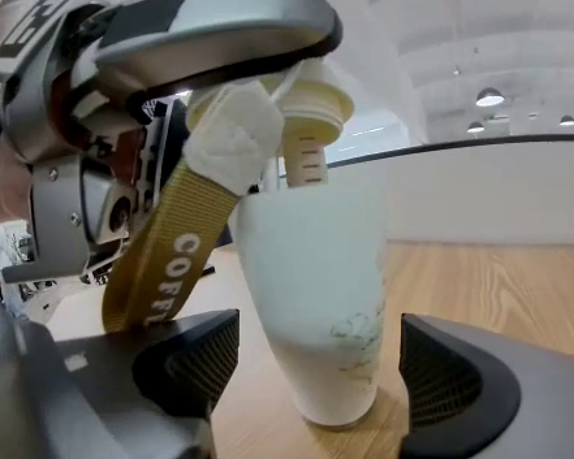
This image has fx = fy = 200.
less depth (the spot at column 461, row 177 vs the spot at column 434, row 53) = spot at column 461, row 177
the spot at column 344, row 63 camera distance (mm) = 1526
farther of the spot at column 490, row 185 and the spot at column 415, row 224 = spot at column 415, row 224
